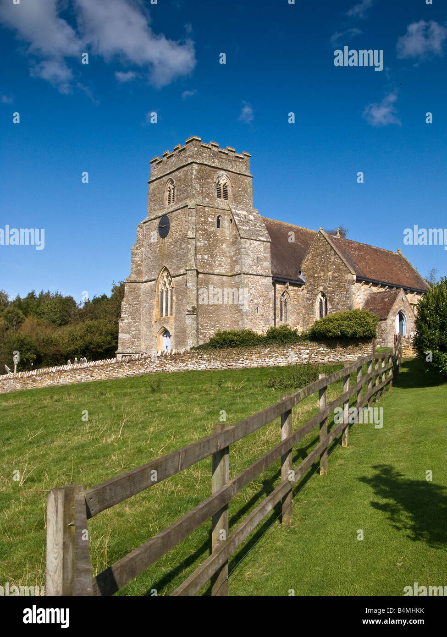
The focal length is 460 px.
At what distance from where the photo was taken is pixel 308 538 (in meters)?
4.72

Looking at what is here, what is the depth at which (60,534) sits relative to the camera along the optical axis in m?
2.22

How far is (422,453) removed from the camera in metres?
7.08

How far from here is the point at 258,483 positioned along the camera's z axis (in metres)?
6.28

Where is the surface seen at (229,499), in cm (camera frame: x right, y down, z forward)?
(5, 154, 387)

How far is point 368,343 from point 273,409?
64.6ft

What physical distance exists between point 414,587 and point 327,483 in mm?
2677

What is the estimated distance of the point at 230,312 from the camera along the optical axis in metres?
33.0

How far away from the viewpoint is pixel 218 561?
357cm

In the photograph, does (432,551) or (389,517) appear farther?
(389,517)

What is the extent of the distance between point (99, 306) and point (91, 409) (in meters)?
48.0

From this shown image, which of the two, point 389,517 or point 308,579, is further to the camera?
point 389,517

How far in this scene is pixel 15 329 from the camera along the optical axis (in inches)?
2295

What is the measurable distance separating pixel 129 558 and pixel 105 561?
8.26 feet

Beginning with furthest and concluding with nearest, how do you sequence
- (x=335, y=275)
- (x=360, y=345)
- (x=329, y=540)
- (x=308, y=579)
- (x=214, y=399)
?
(x=335, y=275) > (x=360, y=345) > (x=214, y=399) > (x=329, y=540) > (x=308, y=579)

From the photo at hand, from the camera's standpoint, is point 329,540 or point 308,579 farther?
point 329,540

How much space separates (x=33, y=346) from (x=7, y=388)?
15830 mm

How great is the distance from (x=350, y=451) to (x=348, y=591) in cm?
425

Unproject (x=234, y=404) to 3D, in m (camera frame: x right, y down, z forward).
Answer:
(0.32, 2.41, 12.75)

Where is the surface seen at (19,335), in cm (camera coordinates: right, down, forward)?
(-1981, 163, 4434)

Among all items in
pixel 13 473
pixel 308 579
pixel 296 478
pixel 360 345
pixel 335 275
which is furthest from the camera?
pixel 335 275

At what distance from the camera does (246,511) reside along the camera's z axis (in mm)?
5512

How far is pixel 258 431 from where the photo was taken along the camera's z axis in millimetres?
8562
